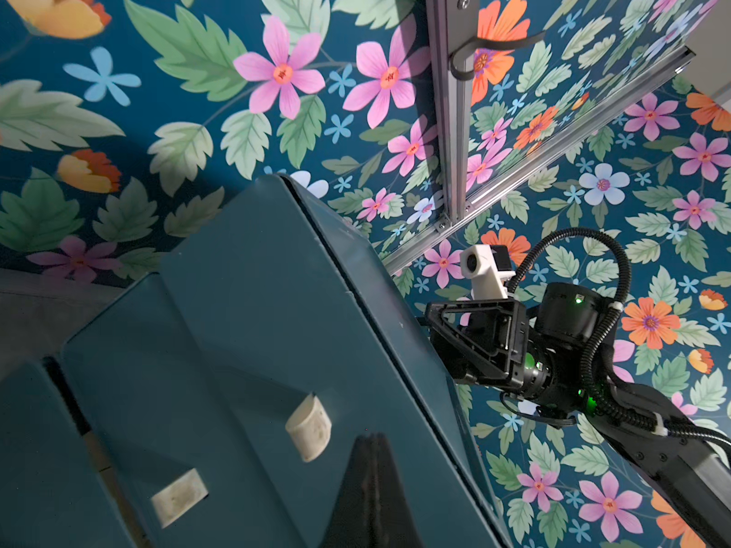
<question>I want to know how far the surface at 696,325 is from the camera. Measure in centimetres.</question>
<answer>It's 54.5 centimetres away.</answer>
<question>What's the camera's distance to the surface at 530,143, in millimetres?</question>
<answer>I'd say 586 millimetres.</answer>
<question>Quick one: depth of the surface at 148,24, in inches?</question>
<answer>7.4 inches.</answer>
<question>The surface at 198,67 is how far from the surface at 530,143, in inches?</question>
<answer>Just about 22.9 inches.</answer>
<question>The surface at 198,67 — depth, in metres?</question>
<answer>Looks like 0.217 metres.</answer>
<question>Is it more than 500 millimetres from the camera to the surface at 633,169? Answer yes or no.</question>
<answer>yes</answer>
